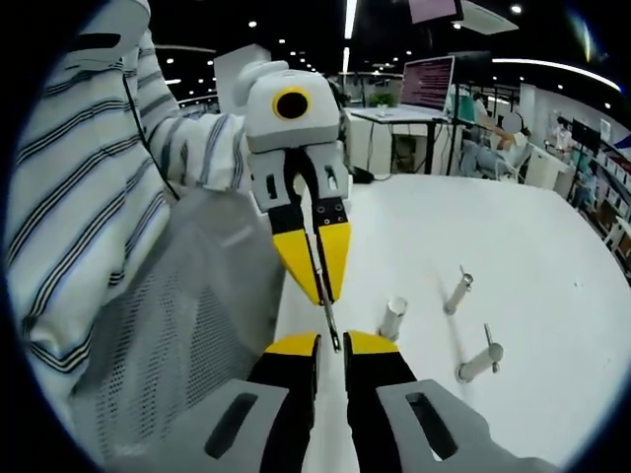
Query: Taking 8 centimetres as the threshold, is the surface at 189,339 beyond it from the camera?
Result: yes
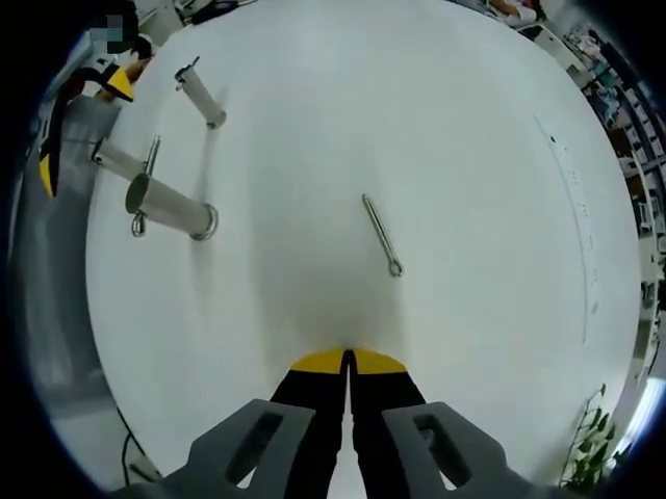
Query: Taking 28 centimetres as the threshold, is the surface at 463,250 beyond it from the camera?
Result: no
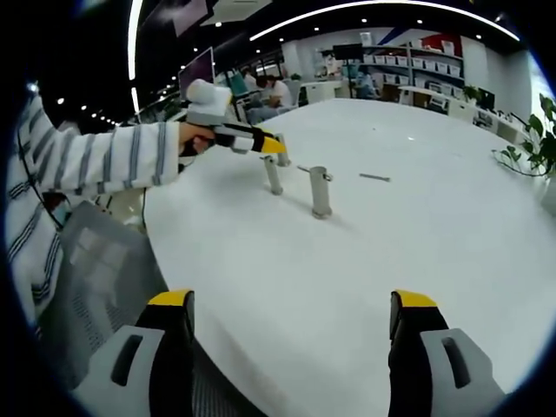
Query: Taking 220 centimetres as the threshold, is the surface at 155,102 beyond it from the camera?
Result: yes
